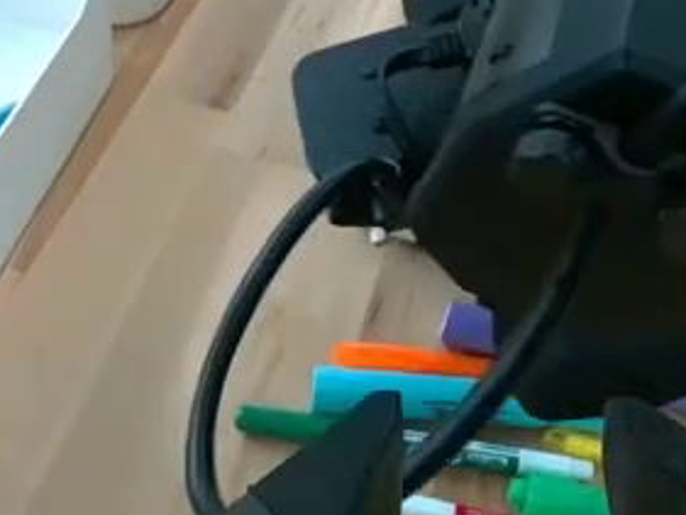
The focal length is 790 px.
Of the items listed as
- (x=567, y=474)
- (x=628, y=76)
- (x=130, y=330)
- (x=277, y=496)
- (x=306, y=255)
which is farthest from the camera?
(x=306, y=255)

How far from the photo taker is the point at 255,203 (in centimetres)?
36.2

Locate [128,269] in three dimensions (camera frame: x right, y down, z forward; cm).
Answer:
(-8.7, 0.6, 33.8)

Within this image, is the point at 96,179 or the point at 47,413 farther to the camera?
the point at 96,179

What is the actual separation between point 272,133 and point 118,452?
16.6 centimetres

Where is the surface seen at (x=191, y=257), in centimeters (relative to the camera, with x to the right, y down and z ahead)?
(-6.2, 0.1, 34.3)

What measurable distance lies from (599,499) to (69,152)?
0.268m

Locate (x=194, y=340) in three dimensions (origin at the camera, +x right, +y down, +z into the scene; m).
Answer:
(-0.058, 0.033, 0.321)

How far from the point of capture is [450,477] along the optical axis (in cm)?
29.3

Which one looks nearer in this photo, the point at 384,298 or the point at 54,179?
the point at 384,298

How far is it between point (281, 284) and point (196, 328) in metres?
0.039

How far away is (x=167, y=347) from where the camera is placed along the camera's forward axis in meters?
0.319

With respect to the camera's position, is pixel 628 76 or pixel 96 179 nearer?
pixel 628 76

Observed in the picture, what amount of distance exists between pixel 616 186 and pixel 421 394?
18.0 cm

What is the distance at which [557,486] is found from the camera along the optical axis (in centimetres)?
28.0

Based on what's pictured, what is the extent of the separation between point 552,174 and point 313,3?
1.097ft

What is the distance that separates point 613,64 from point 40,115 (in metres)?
0.259

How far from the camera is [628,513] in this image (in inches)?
3.57

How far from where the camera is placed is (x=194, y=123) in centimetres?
38.7

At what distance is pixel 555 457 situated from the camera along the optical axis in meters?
0.294

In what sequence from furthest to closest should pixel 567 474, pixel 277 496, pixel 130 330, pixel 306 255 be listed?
pixel 306 255 → pixel 130 330 → pixel 567 474 → pixel 277 496

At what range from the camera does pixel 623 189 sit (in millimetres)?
134

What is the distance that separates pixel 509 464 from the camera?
0.292 meters
